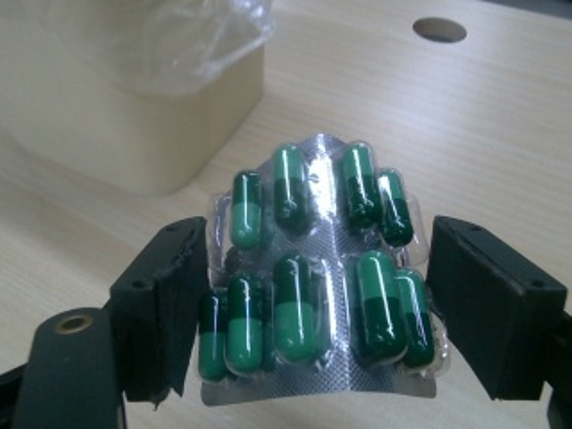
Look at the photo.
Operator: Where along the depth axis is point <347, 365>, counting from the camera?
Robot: 7.6 cm
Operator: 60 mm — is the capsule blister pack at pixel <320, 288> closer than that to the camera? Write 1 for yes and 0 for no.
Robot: 0
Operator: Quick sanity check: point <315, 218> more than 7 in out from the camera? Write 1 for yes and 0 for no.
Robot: 0
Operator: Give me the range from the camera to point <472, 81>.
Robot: 31.3 cm
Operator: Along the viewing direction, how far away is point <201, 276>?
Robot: 8.9 cm
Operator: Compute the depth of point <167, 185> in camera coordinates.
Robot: 22.7 cm
